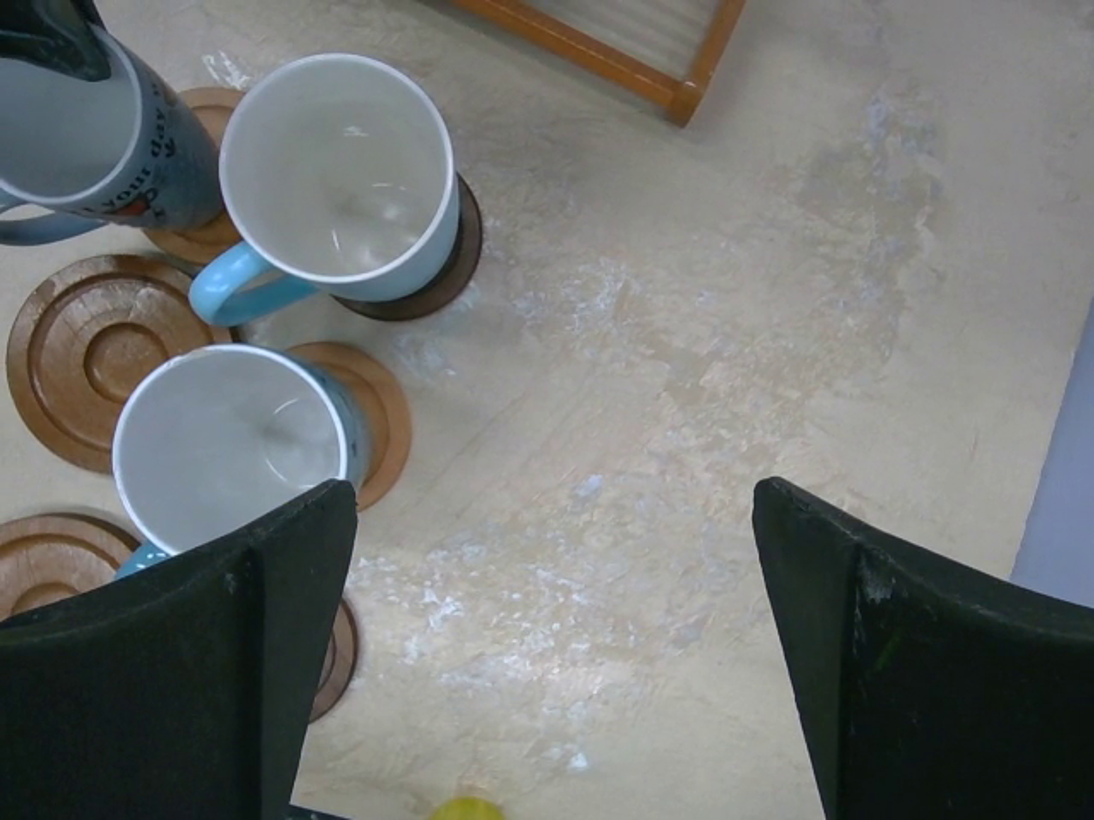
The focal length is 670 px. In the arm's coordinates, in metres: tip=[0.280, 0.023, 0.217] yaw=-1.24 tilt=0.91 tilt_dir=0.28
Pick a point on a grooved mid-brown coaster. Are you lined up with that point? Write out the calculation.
Grooved mid-brown coaster: at (108, 316)
Where the gripper would land, going straight down: (529, 455)
Error right in the picture ≈ -0.210 m
Error up in the picture ≈ 0.070 m
Picture right, in the arm's axes = (cos(yaw), sin(yaw)) = (cos(-1.24), sin(-1.24)) = (0.325, -0.946)
Picture up, in the arm's axes = (-sin(yaw), cos(yaw)) = (0.946, 0.325)
Move = error right × picture right + error up × picture up = -0.210 × (0.325, -0.946) + 0.070 × (0.946, 0.325) = (-0.002, 0.221) m
New position = tip + move = (0.280, 0.023) + (-0.002, 0.221) = (0.278, 0.244) m
Length of the move = √((-0.002)² + 0.221²) = 0.221 m
Lined up (within 0.02 m)? 0.221 ≥ 0.02, so no
